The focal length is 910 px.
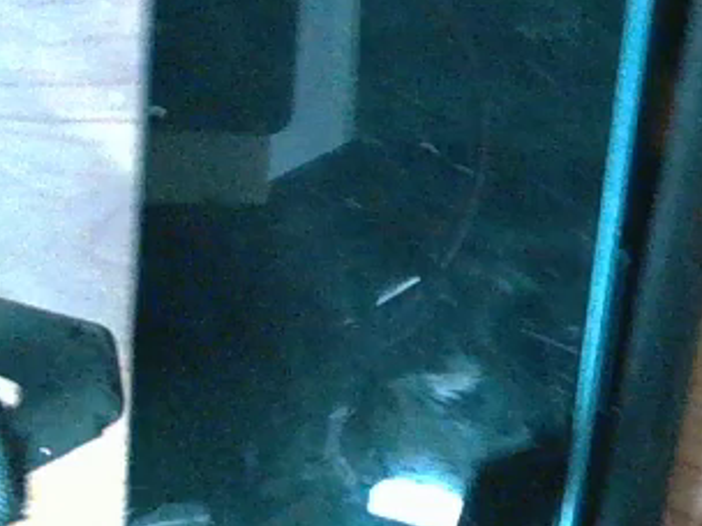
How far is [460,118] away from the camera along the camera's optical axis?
0.095 meters

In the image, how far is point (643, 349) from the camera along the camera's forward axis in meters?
0.085

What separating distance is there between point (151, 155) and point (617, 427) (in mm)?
78

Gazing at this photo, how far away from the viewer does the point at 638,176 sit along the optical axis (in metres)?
0.082

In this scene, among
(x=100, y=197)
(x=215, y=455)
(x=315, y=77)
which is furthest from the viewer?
(x=100, y=197)

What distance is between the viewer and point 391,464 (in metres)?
0.106

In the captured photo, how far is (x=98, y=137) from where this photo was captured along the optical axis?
0.575 ft

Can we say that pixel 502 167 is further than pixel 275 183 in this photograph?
No

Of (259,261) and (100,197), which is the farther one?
(100,197)

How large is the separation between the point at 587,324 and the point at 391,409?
0.094ft

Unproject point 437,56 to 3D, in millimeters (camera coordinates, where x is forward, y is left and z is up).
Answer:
(96, -9, 22)

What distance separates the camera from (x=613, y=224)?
83mm

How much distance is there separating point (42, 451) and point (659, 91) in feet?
0.345

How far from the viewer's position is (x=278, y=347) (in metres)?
0.118

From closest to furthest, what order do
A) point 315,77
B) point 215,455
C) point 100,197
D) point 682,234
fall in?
point 682,234, point 315,77, point 215,455, point 100,197

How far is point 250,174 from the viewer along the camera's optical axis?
119 millimetres

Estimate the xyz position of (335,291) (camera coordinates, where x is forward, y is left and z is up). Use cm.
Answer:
(11.0, 0.2, -0.4)

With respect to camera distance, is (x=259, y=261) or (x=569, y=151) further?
(x=259, y=261)

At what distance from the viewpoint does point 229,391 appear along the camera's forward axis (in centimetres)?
12.6

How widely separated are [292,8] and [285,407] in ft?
0.163

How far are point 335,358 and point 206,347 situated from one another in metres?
0.025

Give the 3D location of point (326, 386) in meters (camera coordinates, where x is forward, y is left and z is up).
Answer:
(0.113, 0.003, -0.015)

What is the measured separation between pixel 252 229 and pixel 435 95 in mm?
34
